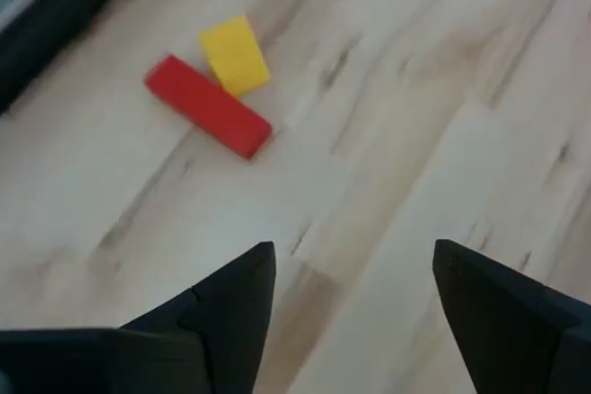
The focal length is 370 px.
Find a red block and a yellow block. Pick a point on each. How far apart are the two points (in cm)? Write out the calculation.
Red block: at (177, 84), depth ≈ 21.2 cm
Yellow block: at (230, 44), depth ≈ 21.3 cm
Difference across the image ≈ 3.9 cm
Depth difference = 21.3 − 21.2 = 0.1 cm
Total distance = √(difference across the image² + depth difference²) = √(3.9² + 0.1²) = 3.9 cm
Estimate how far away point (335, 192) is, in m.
0.220
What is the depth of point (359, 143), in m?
0.228
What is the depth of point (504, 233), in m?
0.223
